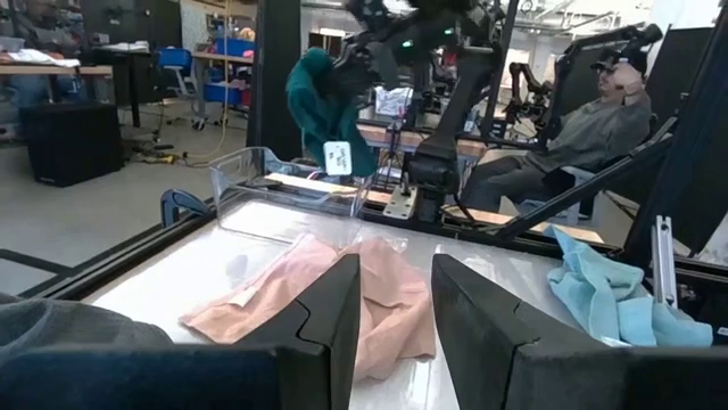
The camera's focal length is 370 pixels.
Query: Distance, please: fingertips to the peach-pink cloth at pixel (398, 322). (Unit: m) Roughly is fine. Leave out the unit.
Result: 0.30
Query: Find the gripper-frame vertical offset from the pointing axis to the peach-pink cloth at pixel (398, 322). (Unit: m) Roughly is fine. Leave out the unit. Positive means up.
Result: -0.19
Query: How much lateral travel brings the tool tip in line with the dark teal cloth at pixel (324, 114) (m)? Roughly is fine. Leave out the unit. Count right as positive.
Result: -0.07
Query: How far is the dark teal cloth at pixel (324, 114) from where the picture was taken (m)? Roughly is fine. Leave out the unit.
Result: 0.52
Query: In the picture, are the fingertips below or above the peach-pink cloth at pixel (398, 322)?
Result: above
